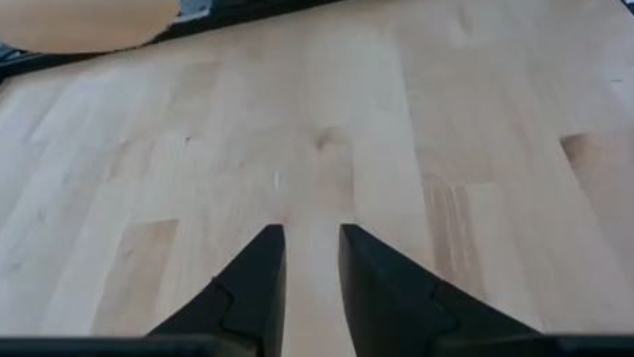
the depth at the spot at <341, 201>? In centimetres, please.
About 32.8 cm.
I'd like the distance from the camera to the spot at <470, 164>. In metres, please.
About 0.325 m.
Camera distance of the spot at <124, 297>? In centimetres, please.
About 31.2 cm.
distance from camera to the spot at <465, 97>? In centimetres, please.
About 37.0 cm.
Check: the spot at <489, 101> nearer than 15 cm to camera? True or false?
False.
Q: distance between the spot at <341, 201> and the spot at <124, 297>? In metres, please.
About 0.172 m.
